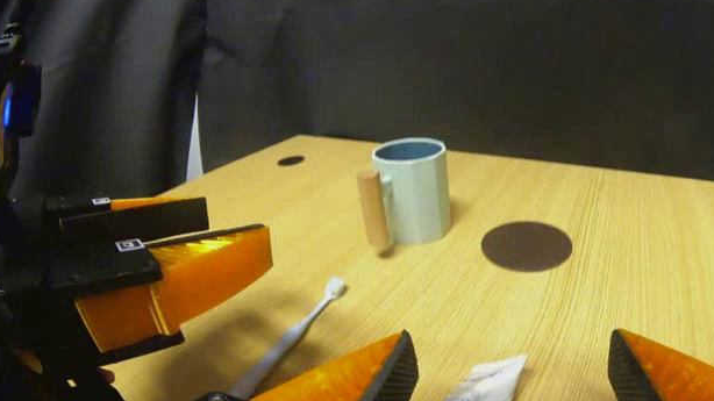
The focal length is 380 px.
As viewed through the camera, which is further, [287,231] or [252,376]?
[287,231]

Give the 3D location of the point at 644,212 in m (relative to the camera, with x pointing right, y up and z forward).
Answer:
(0.317, -0.020, 0.325)

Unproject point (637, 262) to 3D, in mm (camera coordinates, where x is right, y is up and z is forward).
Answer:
(244, -70, 259)

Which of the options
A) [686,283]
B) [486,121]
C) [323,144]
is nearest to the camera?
[686,283]

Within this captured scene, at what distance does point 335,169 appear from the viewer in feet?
2.021

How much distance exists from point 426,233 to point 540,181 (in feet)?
0.658

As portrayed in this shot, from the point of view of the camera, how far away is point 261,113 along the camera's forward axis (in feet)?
2.789

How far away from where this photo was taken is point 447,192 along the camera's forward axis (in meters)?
0.364

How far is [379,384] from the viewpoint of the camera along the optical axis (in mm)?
112

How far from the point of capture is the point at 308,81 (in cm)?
76.4

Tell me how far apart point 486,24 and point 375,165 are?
302 mm

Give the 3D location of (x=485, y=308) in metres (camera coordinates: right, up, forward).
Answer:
(0.095, -0.098, 0.269)

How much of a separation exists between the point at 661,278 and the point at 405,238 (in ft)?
0.816

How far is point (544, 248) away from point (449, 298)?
11.3 centimetres

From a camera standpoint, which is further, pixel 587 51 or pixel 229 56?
pixel 229 56

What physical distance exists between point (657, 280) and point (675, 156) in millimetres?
265

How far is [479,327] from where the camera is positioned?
252mm

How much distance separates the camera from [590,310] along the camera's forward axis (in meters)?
0.231

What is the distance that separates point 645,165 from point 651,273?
0.254 meters

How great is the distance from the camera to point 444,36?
1.656 ft

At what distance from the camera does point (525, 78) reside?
456 mm

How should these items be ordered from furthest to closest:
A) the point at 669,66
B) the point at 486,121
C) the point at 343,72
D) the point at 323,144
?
the point at 323,144 > the point at 343,72 > the point at 486,121 > the point at 669,66

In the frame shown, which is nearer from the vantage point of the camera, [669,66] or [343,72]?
[669,66]
